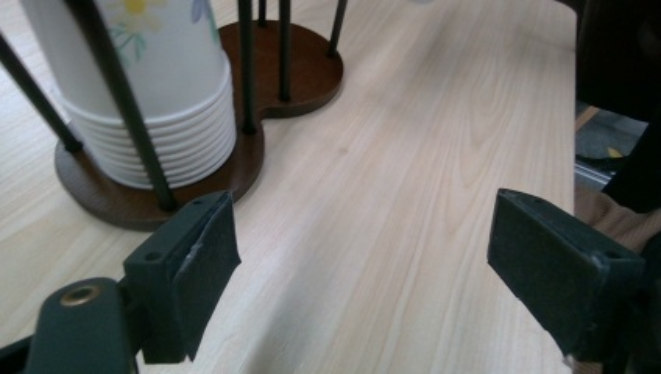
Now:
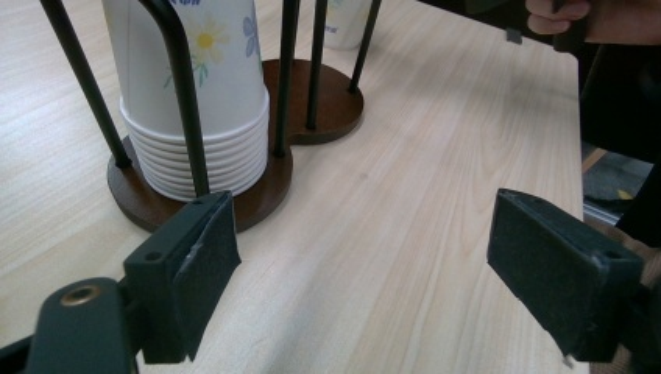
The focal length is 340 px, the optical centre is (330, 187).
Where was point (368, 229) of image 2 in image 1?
[347, 210]
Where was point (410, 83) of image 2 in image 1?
[396, 44]
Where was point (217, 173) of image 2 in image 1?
[177, 157]
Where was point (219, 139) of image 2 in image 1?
[174, 120]
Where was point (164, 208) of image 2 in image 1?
[121, 196]
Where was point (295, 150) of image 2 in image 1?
[267, 124]
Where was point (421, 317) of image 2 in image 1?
[402, 303]
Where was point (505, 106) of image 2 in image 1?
[497, 68]
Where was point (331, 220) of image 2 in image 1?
[307, 201]
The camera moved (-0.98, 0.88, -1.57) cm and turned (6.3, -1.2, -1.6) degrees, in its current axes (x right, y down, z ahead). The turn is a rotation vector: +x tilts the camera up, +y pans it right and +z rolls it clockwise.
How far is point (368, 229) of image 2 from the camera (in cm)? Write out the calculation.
Same point in image 1: (347, 210)
Lens distortion: small
With the camera's turn undone = (347, 210) rotated by (-6.3, 1.2, 1.6) degrees = (353, 249)
Disparity in y = 249 - 229 = 20 px
Pixels from centre = 249 - 187 = 62 px
Depth = (focal length * move down - pixels from centre * move ahead) / disparity = (340 * 0.88 - 62 * (-1.57)) / 20 = (299.2 - (-97.34)) / 20 = 396.54 / 20 = 19.8 cm
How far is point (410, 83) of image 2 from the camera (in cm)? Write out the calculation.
Same point in image 1: (396, 44)
Lens distortion: small
With the camera's turn undone = (396, 44) rotated by (-6.3, 1.2, 1.6) degrees = (404, 88)
Disparity in x = 404 - 410 = -6 px, too small to triangulate
Estimated depth ~ 33.2 cm
